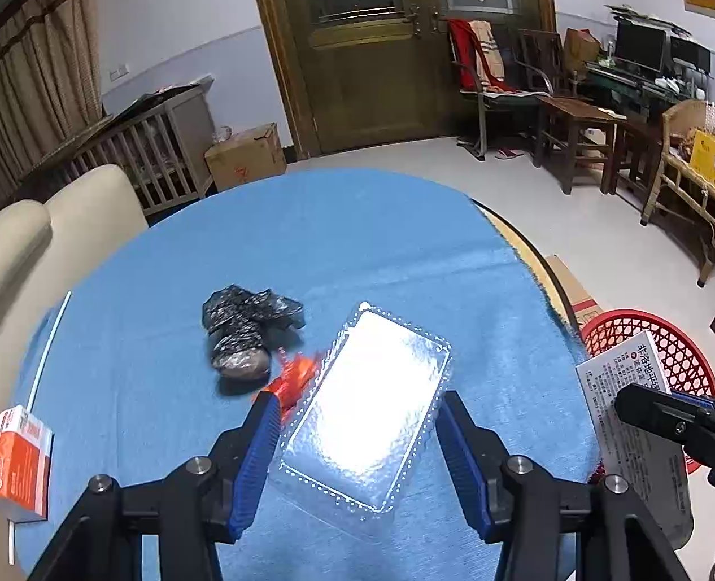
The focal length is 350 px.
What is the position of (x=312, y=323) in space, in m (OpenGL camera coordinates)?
(-0.050, -0.036, -0.379)

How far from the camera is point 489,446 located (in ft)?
0.26

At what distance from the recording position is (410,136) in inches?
99.66

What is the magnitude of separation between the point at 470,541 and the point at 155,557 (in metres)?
0.27

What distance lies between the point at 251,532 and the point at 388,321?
22.5 centimetres

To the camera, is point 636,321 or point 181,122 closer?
point 636,321

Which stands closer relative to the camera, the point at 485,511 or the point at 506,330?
the point at 485,511

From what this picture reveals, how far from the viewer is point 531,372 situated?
0.926ft

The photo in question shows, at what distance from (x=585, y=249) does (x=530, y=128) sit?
1.48m

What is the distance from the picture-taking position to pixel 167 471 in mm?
262

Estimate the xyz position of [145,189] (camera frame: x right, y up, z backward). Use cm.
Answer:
(-136.0, 66.8, -186.0)

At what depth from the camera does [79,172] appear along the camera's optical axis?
1.66 m

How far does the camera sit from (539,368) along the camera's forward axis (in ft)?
0.93

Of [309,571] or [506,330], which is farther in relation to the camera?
[506,330]

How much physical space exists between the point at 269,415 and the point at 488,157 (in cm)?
240.6

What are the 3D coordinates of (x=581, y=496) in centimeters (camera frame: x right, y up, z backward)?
(5.4, -4.8, -5.8)

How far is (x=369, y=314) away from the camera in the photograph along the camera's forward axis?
0.402 feet

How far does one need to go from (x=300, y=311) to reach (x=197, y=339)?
0.488ft

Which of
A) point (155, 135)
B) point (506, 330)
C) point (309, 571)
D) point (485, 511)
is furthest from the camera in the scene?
point (155, 135)

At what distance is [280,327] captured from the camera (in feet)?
1.15

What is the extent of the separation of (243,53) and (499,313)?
8.306ft

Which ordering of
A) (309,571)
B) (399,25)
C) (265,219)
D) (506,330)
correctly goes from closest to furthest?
(309,571) → (506,330) → (265,219) → (399,25)

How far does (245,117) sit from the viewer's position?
2.27 m
